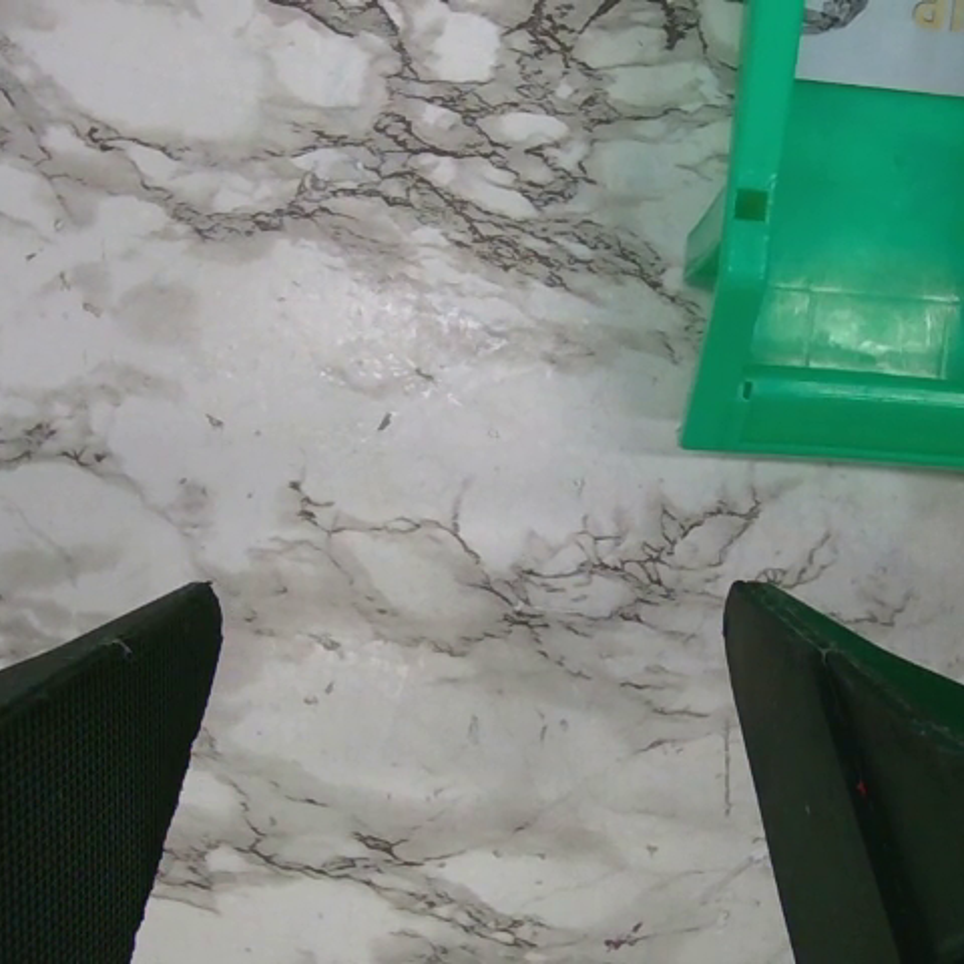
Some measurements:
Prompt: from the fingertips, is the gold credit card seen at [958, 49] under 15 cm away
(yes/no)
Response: no

